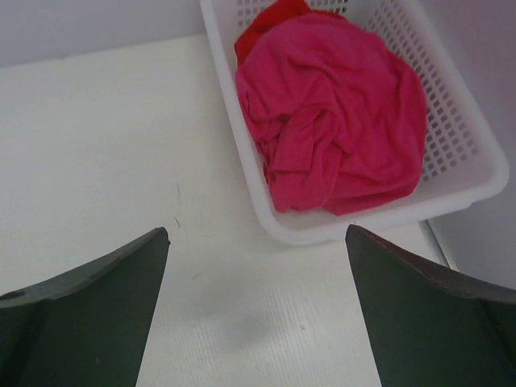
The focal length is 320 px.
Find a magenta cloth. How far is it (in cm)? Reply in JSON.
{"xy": [334, 106], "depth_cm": 34.1}
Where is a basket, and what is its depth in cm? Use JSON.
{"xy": [464, 163], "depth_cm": 34.8}
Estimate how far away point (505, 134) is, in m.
0.32
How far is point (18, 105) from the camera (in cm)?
41.7
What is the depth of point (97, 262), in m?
0.10
